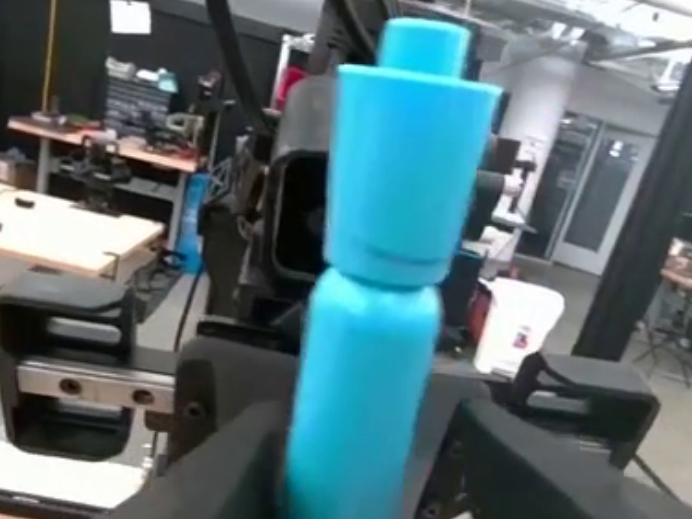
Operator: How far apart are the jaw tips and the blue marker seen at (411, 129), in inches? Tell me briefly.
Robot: The distance from the fingertips to the blue marker seen at (411, 129) is 2.3 inches.
